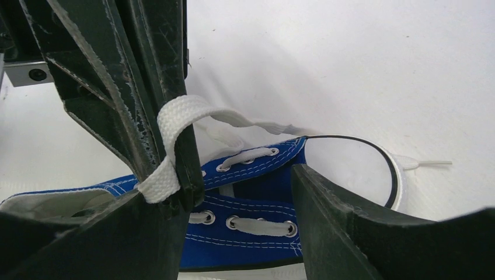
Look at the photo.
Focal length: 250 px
For the white toe cap at (399, 175), what's the left/right correction for the gripper in inches? Round it.
Best guess: 4 inches right.
